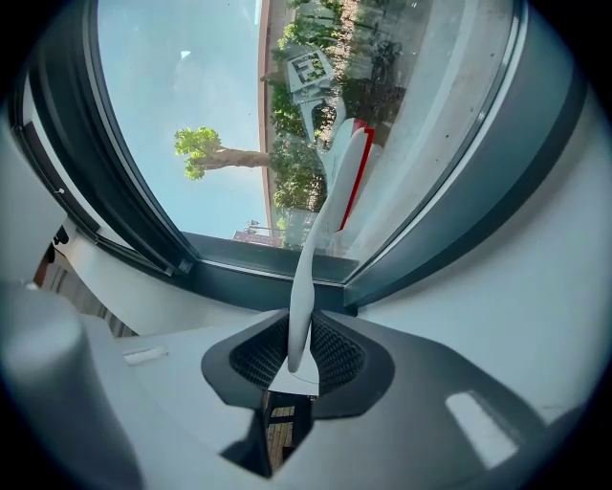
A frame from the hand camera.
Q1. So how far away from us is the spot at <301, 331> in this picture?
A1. 0.095 metres.

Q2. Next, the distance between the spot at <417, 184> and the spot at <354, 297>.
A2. 0.346 metres.

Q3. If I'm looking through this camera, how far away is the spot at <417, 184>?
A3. 0.180 metres.

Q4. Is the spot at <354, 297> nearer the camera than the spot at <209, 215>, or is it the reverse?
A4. The spot at <209, 215>.

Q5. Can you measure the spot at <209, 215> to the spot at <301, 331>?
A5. 0.358 metres.

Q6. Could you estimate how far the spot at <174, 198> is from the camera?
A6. 0.281 metres.

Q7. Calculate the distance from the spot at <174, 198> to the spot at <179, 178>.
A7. 0.079 metres.

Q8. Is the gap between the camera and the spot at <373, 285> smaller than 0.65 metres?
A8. Yes.

